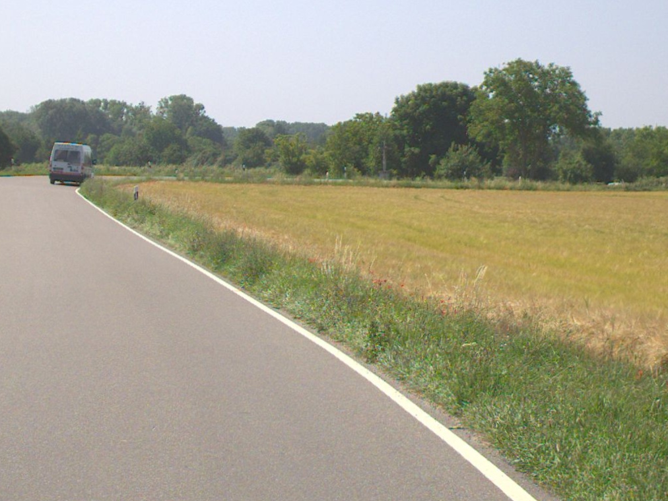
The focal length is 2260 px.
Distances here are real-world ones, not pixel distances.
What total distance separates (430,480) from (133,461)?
179cm

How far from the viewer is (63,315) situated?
25940mm

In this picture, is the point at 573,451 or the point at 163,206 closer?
the point at 573,451

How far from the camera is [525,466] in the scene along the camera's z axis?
12.6 metres

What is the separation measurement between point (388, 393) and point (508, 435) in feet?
12.8

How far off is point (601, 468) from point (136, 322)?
46.0ft

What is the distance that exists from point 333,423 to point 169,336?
26.5ft

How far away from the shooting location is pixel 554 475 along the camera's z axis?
1173cm

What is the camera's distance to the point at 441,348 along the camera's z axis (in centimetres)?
1920

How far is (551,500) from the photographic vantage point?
11.4 m

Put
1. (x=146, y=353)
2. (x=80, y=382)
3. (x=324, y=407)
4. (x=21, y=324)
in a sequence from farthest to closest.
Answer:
(x=21, y=324) > (x=146, y=353) > (x=80, y=382) > (x=324, y=407)

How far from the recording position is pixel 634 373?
16.8 metres

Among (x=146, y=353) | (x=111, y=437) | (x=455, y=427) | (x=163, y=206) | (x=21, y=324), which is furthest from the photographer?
(x=163, y=206)

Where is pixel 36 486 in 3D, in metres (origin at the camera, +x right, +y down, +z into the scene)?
(-1.54, 1.21, 11.71)

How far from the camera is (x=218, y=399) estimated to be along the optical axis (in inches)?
657

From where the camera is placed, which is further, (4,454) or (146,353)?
(146,353)

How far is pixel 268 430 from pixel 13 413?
77.8 inches

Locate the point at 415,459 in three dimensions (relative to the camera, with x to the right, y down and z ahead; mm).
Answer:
(471, 1195, 13063)

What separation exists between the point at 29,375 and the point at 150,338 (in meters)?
4.32

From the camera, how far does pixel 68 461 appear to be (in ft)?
41.9

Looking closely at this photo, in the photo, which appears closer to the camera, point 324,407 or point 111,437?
point 111,437

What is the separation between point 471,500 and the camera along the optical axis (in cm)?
1134

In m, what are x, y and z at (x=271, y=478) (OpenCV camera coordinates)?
(-0.34, 1.22, 12.16)
